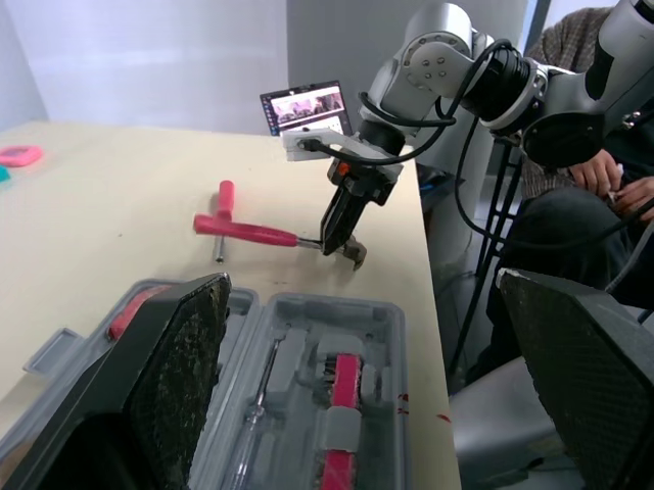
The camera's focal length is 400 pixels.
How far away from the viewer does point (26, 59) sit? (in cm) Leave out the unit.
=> 89.5
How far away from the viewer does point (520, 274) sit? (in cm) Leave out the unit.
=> 9.6
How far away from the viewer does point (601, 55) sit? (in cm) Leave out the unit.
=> 29.4
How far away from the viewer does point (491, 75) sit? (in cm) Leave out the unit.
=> 32.3
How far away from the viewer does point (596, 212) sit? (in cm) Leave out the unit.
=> 74.2
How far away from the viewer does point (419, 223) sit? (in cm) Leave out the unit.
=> 50.4
